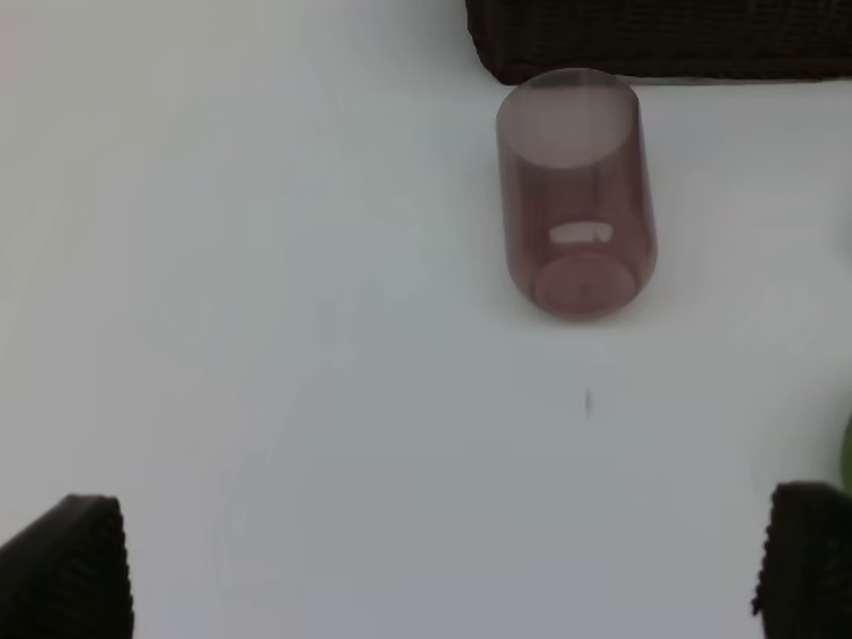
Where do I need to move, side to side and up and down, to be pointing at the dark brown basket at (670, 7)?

116 mm right, 13 mm up

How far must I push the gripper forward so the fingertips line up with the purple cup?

277 mm

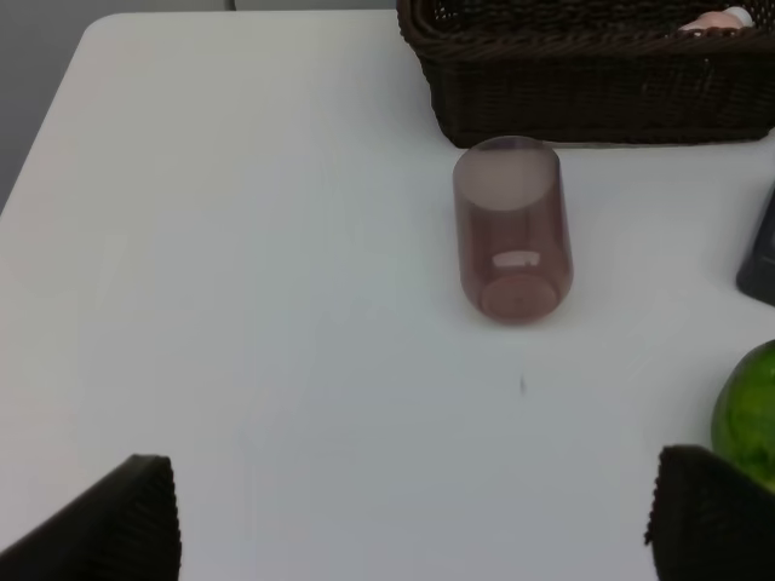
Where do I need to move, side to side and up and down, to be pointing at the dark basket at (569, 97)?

109 mm right, 8 mm up

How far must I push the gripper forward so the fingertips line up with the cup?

276 mm

